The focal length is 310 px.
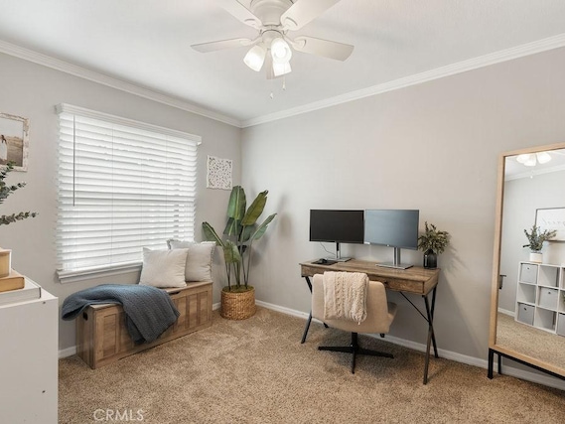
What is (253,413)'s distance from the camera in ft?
6.44

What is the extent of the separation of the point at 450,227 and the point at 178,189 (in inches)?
113

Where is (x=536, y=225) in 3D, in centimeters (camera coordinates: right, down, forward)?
(181, 10, 212)

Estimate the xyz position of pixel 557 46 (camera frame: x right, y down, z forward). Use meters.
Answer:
(1.98, -1.19, 2.13)

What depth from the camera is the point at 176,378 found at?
2.37 meters

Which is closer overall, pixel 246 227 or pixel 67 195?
pixel 67 195

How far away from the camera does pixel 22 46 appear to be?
97.0 inches

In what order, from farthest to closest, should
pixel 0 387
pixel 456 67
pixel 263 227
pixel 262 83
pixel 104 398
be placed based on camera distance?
1. pixel 263 227
2. pixel 262 83
3. pixel 456 67
4. pixel 104 398
5. pixel 0 387

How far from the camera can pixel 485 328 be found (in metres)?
2.46

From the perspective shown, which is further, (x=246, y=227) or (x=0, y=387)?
(x=246, y=227)

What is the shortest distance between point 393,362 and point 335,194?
1.73 meters

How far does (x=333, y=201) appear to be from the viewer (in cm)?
342

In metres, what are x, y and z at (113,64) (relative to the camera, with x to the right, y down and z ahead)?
(-1.45, -1.28, 2.72)

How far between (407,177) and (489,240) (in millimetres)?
868

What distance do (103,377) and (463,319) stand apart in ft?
9.55

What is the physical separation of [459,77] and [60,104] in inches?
134

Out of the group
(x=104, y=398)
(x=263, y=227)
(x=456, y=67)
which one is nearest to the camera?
(x=104, y=398)

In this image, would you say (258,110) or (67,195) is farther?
(258,110)

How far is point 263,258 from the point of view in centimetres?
406

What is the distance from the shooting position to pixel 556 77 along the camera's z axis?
2153 millimetres

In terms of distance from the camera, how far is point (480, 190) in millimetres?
2473

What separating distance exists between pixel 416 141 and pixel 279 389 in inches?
94.1

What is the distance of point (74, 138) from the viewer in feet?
9.27
